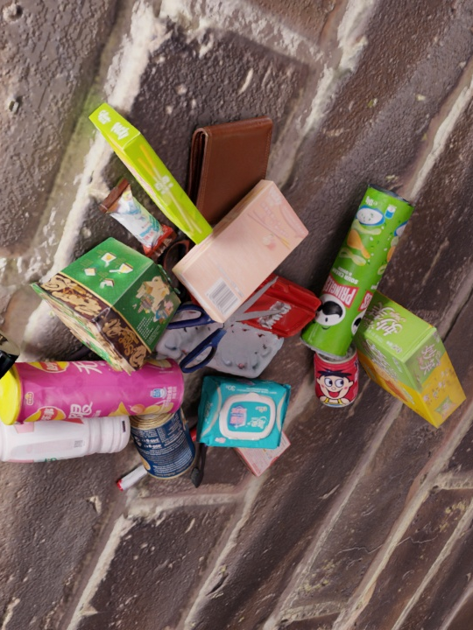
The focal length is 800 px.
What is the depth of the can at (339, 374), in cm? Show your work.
Endpoints: (350, 347), (350, 404)
Physical size ≈ 8.5 cm
Size in the image = 404 − 347 = 57 px
Distance from the camera = focal length × physical size ÷ size in the image = 800 × 8.5 ÷ 57 = 119.3 cm
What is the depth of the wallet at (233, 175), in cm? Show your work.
Endpoints: (216, 124), (216, 224)
Physical size ≈ 11.5 cm
Size in the image = 224 − 124 = 100 px
Distance from the camera = focal length × physical size ÷ size in the image = 800 × 11.5 ÷ 100 = 92.0 cm
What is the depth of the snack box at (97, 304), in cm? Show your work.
Endpoints: (54, 274), (144, 363)
Physical size ≈ 14.0 cm
Size in the image = √((144 − 54)² + (363 − 274)²) = 127 px
Distance from the camera = focal length × physical size ÷ size in the image = 800 × 14.0 ÷ 127 = 88.2 cm
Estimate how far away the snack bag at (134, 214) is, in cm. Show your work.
Endpoints: (111, 190), (166, 247)
Physical size ≈ 8.9 cm
Size in the image = √((166 − 111)² + (247 − 190)²) = 79 px
Distance from the camera = focal length × physical size ÷ size in the image = 800 × 8.9 ÷ 79 = 90.1 cm
